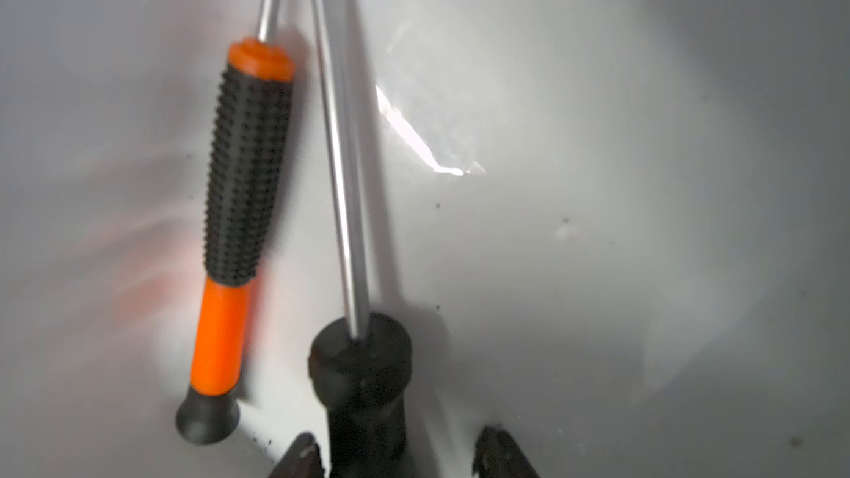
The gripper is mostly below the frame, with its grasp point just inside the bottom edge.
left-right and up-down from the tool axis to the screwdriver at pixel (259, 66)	Left by 2.5 cm, up by 7.9 cm.
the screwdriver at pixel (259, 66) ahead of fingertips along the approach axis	1.4 cm.
